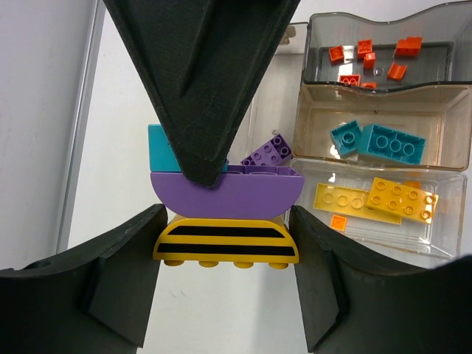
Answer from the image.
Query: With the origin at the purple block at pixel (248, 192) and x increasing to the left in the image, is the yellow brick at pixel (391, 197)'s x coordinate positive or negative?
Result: negative
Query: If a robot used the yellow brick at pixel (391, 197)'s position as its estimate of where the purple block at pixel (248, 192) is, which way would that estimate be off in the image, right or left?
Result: right
